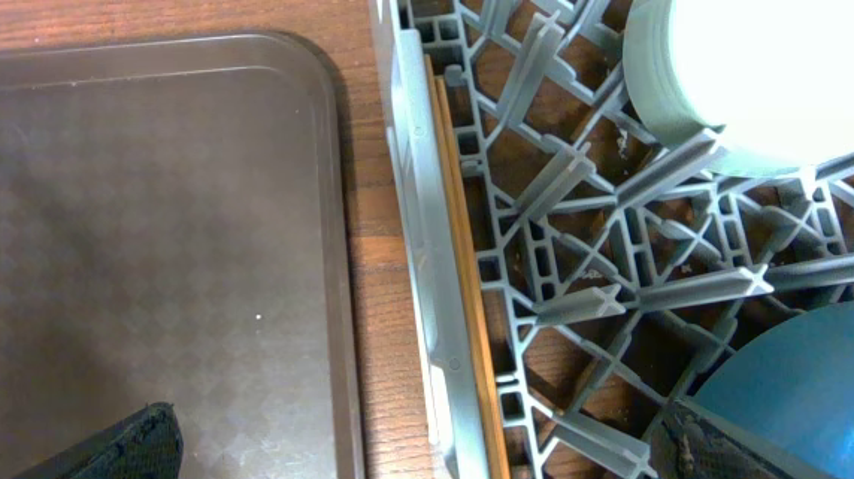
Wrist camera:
Input: Left or right of the gripper: the brown tray at pixel (142, 288)?
Output: left
Input: How far does the hand have to reach forward to get level with the brown tray at pixel (142, 288)? [meters] Leave out the unit.
Output: 0.155
